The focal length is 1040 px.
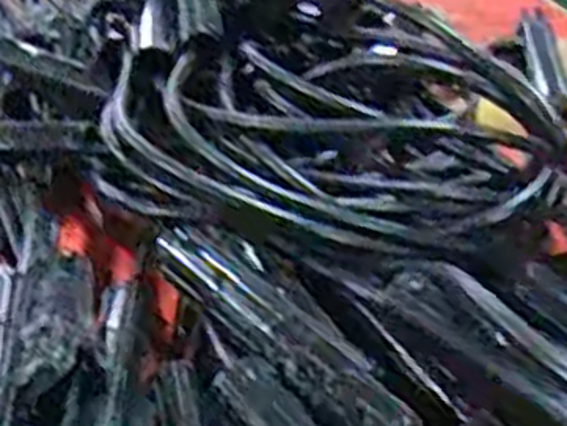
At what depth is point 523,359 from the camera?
16.14 inches

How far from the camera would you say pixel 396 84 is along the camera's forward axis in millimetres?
779

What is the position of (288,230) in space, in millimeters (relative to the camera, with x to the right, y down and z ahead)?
(3, 9, 575)

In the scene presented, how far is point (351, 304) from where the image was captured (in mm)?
497

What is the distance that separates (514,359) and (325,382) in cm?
7.5

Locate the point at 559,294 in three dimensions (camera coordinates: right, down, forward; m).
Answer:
(0.136, 0.040, 0.512)

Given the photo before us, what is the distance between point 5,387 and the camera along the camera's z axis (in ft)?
1.307

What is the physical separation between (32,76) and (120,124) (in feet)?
0.642

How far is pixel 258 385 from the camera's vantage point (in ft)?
1.371

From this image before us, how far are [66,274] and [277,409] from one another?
174 mm

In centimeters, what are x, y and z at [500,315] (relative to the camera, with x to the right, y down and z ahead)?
(9.0, 4.2, 43.2)

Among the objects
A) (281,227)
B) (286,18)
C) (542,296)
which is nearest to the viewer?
(542,296)

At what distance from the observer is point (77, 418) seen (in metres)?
0.421

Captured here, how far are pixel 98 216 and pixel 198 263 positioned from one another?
0.729 feet

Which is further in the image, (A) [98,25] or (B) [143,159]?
(A) [98,25]

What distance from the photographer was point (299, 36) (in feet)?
2.295

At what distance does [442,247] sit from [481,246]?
2.0 cm

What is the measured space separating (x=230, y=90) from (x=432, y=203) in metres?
0.149

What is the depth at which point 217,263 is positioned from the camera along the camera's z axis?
1.666 feet

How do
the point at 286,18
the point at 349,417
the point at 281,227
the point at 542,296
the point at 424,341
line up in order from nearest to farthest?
1. the point at 349,417
2. the point at 424,341
3. the point at 542,296
4. the point at 281,227
5. the point at 286,18

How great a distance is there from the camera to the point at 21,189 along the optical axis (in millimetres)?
691

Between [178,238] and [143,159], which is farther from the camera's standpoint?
[143,159]

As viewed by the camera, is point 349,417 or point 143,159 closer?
point 349,417
